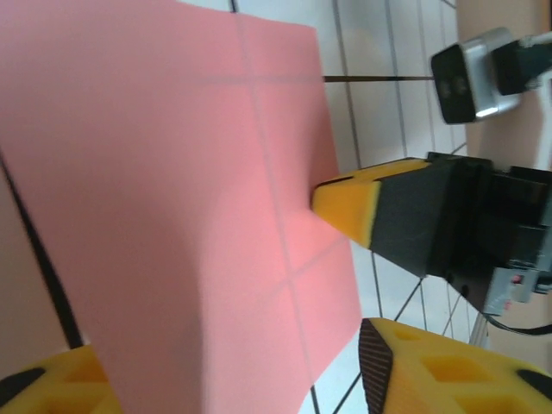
Quick one: depth of the surface at column 494, row 396? Measure in cm. A rough figure will do. 6 centimetres, roughly.
Camera distance of the surface at column 348, row 146? Measure in cm. A rough figure will do. I'd estimate 23 centimetres.
depth from camera for the surface at column 396, row 24
Measure in cm. A rough figure will do. Close to 31 centimetres.
Find out if the surface at column 399, row 168 is farther than 10 centimetres from the camera
Return a boolean. True
Please compare the surface at column 153, row 373 and the surface at column 156, row 136 and say which is nearer to the camera. The surface at column 153, row 373 is nearer the lens.
What is the true 3D distance from the surface at column 348, row 146 to the surface at column 156, row 136? Measure in cm. A rough figure will do. roughly 15 centimetres
